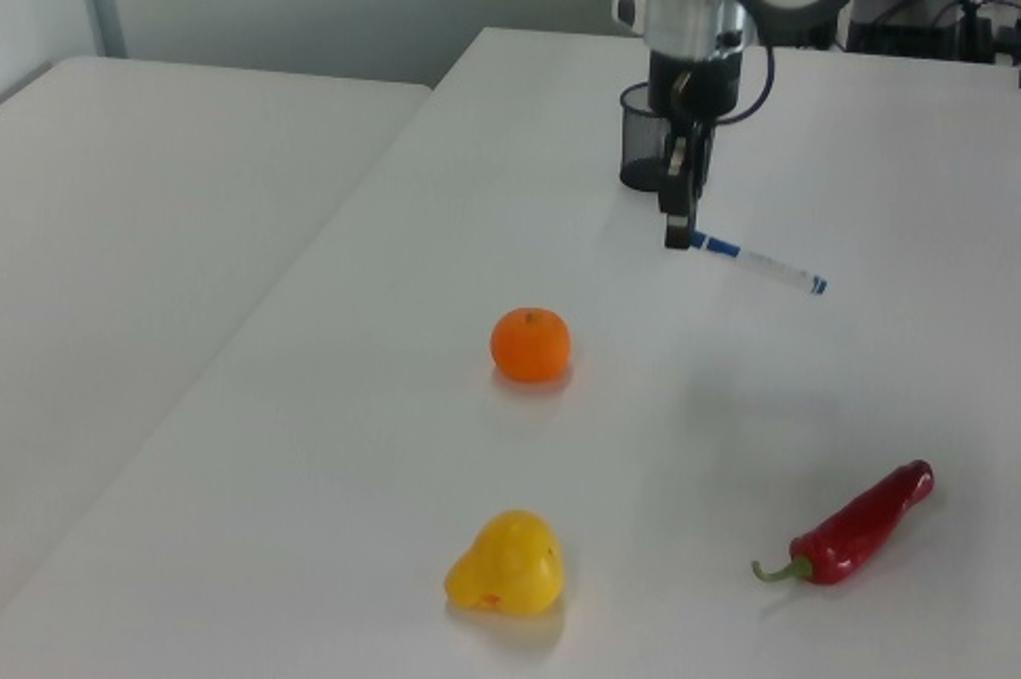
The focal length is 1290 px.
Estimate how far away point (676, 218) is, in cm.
112.4
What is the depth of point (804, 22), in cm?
90.4
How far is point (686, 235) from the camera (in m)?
1.136
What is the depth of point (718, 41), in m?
1.015
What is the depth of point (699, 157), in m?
1.088
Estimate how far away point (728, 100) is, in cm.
105.6
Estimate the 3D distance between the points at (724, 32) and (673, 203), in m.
0.153
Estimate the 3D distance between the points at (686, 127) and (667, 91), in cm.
3.3
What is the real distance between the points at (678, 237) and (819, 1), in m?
0.290
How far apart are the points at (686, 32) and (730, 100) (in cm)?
7.8
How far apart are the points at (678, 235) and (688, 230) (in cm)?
1.1
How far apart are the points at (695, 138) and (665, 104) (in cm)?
3.8
